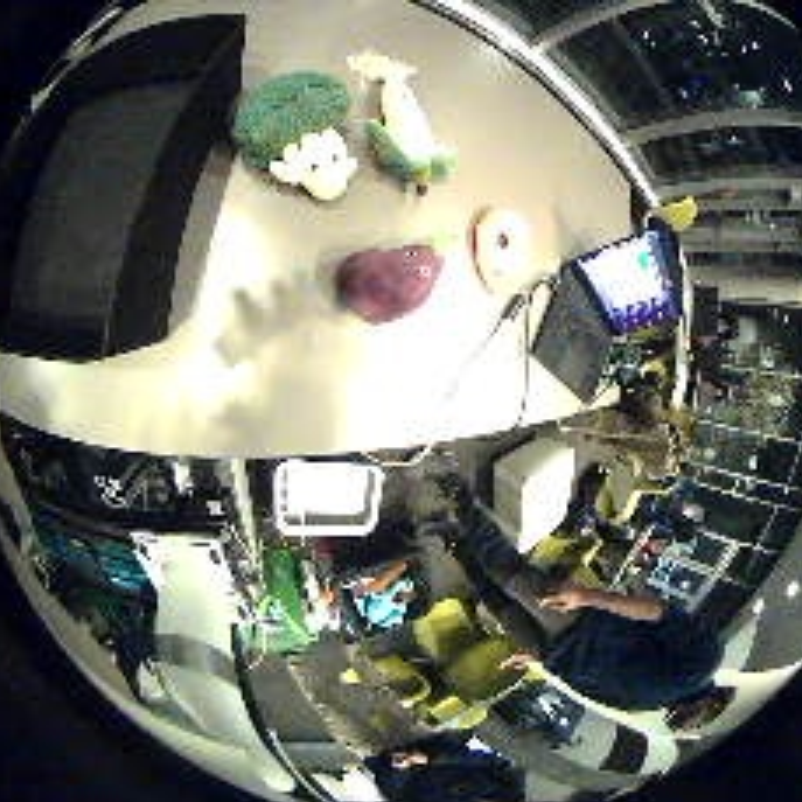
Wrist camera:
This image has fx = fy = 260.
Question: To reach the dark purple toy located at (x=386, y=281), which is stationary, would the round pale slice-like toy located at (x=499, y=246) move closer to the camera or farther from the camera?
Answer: closer

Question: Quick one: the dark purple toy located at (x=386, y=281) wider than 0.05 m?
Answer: yes

